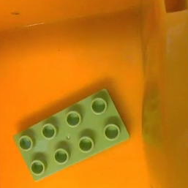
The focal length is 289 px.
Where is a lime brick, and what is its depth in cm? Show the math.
Pixel: (71, 134)
Edges: (24, 159), (118, 112)
Apparent size = sqrt((118 - 24)^2 + (159 - 112)^2) = 105 px
Actual size ≈ 6.3 cm
Depth = focal length * actual size / apparent size = 289 * 6.3 / 105 = 17.3 cm
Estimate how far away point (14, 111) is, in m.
0.19
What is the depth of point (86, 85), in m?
0.17
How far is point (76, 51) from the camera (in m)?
0.17
